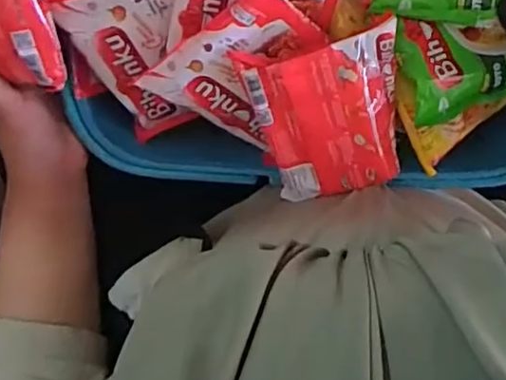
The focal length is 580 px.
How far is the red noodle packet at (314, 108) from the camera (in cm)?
40.5
